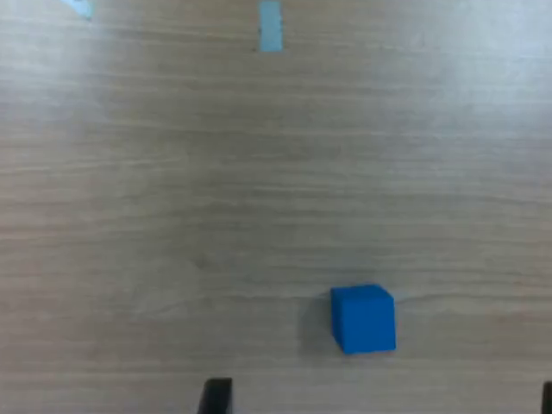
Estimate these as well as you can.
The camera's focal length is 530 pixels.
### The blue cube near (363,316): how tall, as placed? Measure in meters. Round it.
Around 0.03 metres

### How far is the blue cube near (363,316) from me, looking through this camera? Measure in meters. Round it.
Around 0.25 metres

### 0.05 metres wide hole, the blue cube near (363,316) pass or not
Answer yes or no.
Yes

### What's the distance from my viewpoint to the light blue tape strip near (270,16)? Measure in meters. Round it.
Around 0.26 metres

